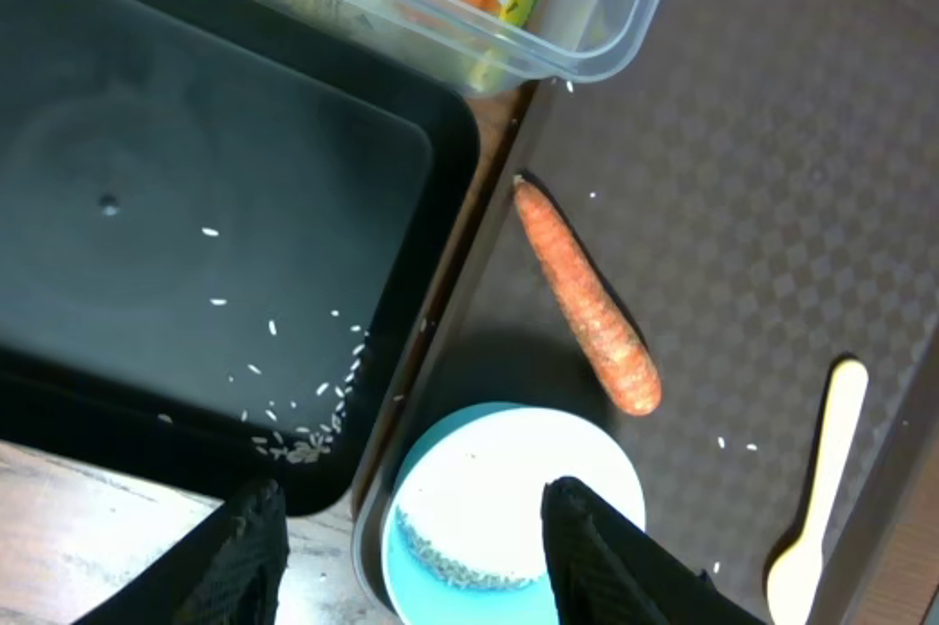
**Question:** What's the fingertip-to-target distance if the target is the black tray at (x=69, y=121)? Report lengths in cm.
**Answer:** 22.7

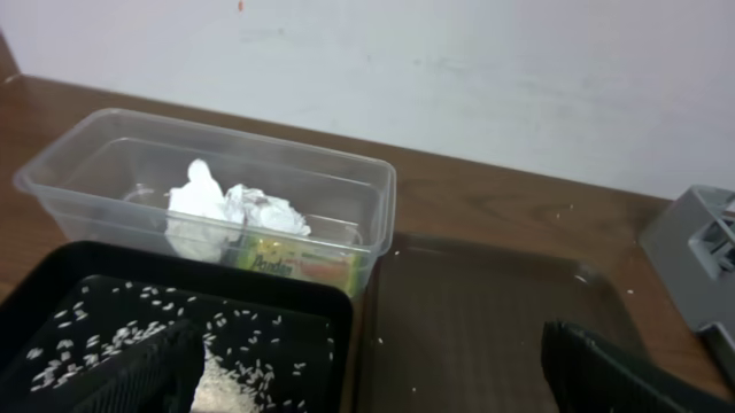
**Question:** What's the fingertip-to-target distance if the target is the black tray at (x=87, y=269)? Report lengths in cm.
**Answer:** 36.4

